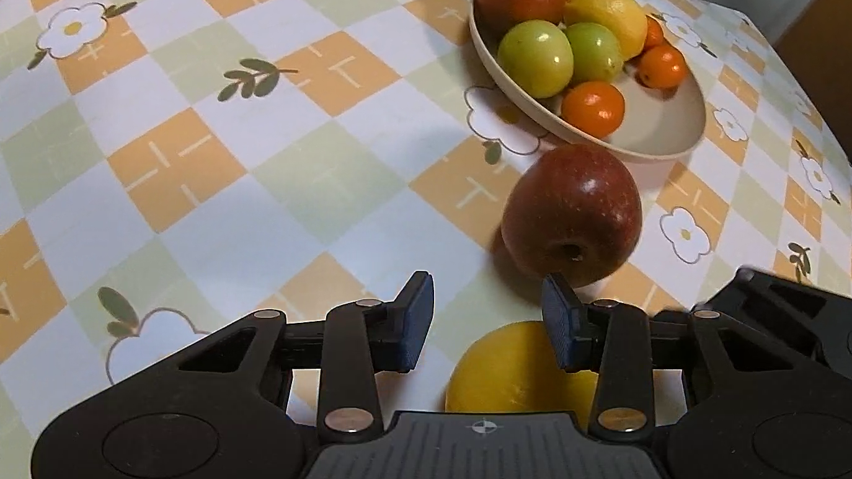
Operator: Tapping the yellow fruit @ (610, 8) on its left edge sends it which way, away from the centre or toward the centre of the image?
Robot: away from the centre
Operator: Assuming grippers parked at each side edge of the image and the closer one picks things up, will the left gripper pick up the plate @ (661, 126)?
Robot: no
